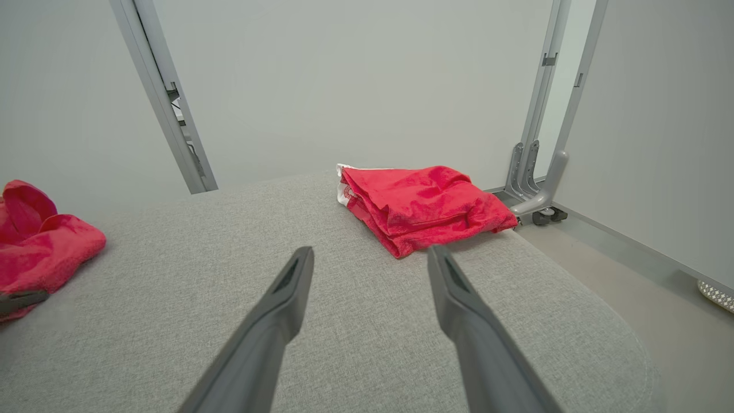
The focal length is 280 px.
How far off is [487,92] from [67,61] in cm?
95.0

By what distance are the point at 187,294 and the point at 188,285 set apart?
1.1 cm

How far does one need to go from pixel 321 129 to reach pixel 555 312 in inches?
23.30

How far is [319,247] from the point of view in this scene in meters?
0.308

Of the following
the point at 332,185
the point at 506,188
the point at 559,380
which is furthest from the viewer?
the point at 506,188

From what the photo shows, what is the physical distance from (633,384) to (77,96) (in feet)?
2.712

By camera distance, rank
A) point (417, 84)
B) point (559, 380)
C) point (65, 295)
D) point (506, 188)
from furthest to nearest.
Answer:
point (506, 188) > point (417, 84) > point (65, 295) > point (559, 380)

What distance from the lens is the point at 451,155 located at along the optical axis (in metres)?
0.892

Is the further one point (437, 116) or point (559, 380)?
point (437, 116)

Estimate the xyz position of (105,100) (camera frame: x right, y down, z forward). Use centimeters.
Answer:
(-47.9, -19.8, 49.3)

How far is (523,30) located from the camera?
0.756 metres

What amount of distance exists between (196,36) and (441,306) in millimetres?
630

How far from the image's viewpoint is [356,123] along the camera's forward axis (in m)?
0.710

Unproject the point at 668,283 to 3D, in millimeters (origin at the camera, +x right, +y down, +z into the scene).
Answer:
(946, 235, 830)

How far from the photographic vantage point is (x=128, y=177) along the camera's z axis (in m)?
0.579

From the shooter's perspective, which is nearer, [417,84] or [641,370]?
[641,370]

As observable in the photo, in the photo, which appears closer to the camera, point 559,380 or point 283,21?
point 559,380

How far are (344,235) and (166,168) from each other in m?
0.501

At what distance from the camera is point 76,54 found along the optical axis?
0.443 m

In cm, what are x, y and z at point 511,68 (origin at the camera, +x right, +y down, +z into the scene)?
(42.5, -40.8, 80.9)

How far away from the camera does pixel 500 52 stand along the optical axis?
0.767m

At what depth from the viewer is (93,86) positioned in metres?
0.475

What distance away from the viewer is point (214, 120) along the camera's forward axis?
58.2cm
